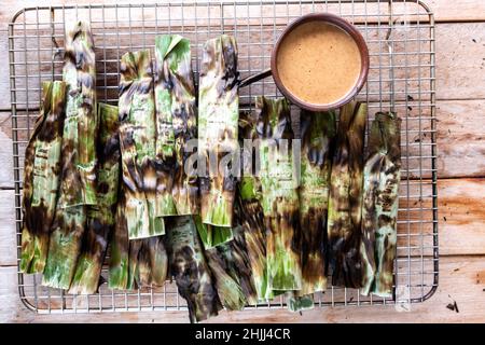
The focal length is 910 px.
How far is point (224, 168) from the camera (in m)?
0.928
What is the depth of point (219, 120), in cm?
92.4
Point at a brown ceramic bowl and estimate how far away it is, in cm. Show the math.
Location: (346, 29)
Opposite edges: (296, 105), (347, 22)
Apparent size = √((347 − 296)² + (105 − 22)²) = 97 px
Physical size ≈ 9.6 cm
Depth = focal length × physical size / apparent size = 910 × 9.6 / 97 = 90.1 cm
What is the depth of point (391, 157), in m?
0.948
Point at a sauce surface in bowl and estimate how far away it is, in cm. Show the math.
Location: (318, 63)
Opposite edges: (281, 41), (355, 83)
Apparent size = √((355 − 281)² + (83 − 41)²) = 85 px
Physical size ≈ 8.4 cm
Depth = focal length × physical size / apparent size = 910 × 8.4 / 85 = 89.9 cm
